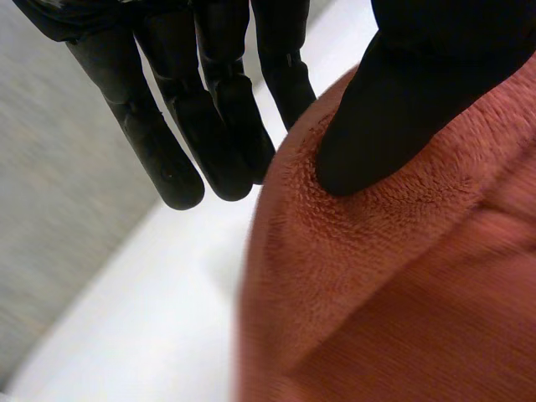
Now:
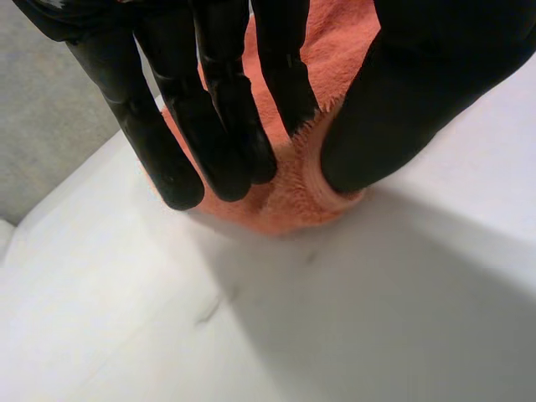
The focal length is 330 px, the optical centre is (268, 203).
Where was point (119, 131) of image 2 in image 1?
[130, 237]
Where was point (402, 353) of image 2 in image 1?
out of view
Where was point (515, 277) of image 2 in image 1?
out of view
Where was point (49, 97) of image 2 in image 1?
[41, 213]
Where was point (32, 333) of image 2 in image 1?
out of view
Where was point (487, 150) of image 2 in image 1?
out of view
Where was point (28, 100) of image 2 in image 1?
[13, 222]
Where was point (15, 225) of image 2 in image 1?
[1, 389]
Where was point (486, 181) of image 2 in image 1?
out of view
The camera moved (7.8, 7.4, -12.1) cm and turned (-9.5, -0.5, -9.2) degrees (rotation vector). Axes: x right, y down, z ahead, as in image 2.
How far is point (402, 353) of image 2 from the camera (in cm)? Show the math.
Same point in image 1: out of view, so can't triangulate
Depth by eye ≈ 13.5 cm
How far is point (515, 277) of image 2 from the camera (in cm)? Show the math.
Same point in image 1: out of view, so can't triangulate
Depth by eye ≈ 13.3 cm
